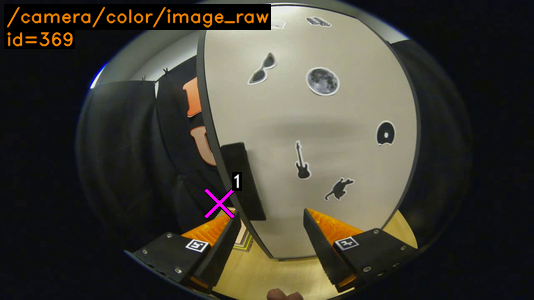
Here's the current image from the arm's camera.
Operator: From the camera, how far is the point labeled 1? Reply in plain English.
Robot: About 35.1 in from the camera.
